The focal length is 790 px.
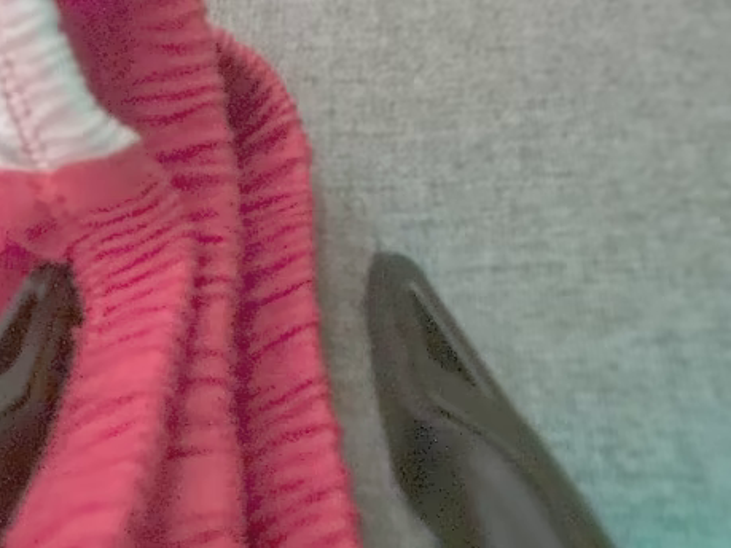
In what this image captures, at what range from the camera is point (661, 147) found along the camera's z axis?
0.353ft

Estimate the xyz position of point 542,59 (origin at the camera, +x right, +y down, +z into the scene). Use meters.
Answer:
(0.025, -0.031, 0.119)

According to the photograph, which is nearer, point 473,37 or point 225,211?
point 225,211

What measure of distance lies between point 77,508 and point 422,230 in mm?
55

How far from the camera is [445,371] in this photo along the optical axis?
8.7 centimetres

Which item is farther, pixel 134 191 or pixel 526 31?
pixel 526 31

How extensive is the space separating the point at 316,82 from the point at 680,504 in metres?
0.07

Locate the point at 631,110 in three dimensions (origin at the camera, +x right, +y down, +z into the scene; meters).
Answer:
(0.035, -0.022, 0.112)

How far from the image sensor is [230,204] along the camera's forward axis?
96 mm

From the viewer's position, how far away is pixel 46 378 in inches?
3.19

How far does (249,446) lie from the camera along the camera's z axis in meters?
0.09

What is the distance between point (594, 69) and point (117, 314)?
7.5 centimetres

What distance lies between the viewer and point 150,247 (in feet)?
0.29

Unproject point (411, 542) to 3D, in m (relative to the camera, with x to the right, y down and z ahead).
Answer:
(0.004, 0.027, 0.084)

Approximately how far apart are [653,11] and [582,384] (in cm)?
6.2

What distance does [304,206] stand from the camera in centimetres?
10.3

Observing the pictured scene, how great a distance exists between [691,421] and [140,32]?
2.99 inches

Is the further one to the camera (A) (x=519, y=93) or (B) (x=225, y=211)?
(A) (x=519, y=93)

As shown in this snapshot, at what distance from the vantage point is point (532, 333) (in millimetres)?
95

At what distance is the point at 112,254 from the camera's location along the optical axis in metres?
0.09
